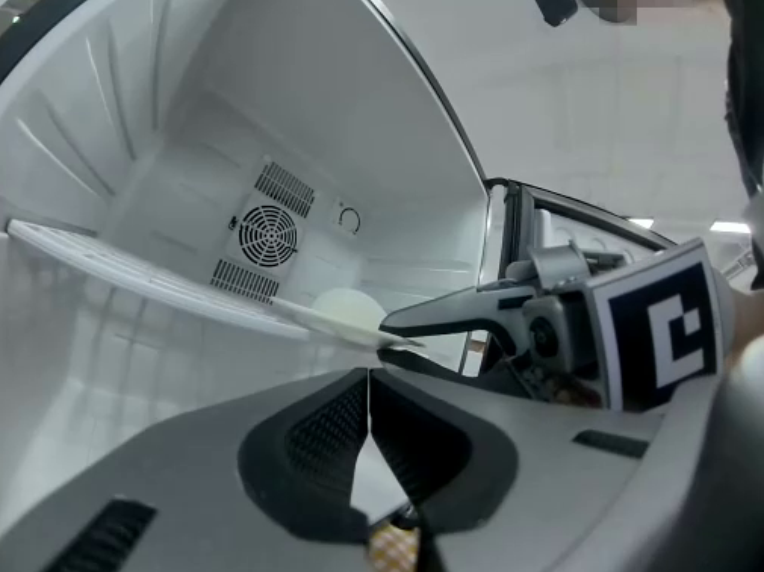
how wide the fan grille at (268, 232) is?
A. 8cm
B. 4cm
A. 8cm
